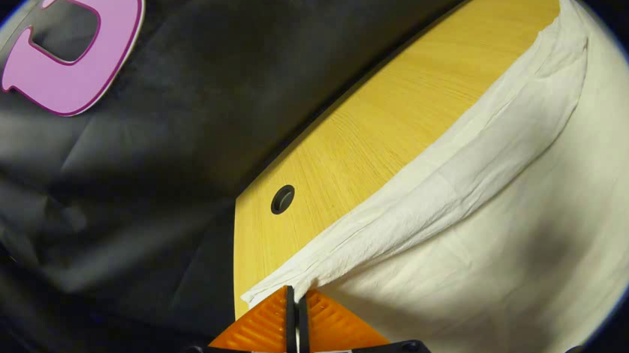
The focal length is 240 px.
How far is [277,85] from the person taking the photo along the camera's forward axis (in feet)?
1.194

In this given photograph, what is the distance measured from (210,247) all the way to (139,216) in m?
0.185

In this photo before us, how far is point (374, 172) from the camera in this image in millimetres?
271

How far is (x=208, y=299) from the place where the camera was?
1.754 ft

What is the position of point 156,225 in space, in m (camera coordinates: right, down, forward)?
(-0.323, 0.113, 0.407)

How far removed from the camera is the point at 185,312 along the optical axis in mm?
501

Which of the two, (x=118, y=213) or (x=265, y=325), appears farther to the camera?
(x=118, y=213)

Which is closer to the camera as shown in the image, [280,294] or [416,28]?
[280,294]

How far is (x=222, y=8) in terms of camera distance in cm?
24.5

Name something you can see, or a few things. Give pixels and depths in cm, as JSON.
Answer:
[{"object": "white trousers", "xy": [495, 223], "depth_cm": 14.0}]

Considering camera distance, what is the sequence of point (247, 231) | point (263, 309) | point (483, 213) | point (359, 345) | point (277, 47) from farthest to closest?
point (247, 231) > point (277, 47) > point (483, 213) > point (263, 309) > point (359, 345)

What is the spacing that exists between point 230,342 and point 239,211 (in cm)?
40.5

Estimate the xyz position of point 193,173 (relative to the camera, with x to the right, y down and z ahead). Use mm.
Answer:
(-222, -8, 401)

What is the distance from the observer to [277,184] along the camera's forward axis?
0.418m

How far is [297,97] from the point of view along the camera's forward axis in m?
0.394

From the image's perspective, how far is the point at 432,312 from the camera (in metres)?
0.134

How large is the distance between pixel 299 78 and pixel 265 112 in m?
0.088

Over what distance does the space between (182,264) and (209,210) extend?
18.2 cm
